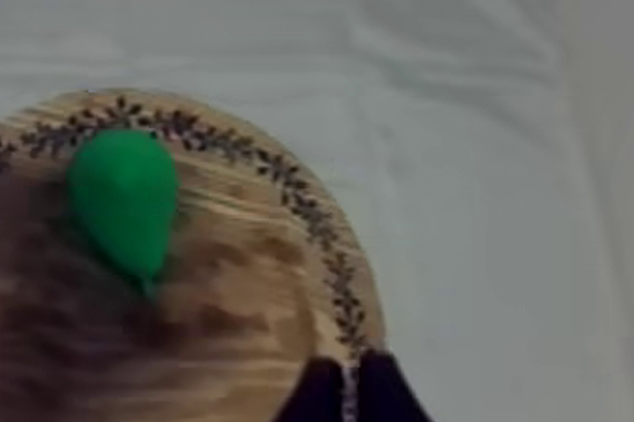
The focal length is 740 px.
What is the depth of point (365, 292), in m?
0.469
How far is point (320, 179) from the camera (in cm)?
47.9
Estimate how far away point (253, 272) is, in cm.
44.3
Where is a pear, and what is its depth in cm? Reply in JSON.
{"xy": [125, 198], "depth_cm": 36.5}
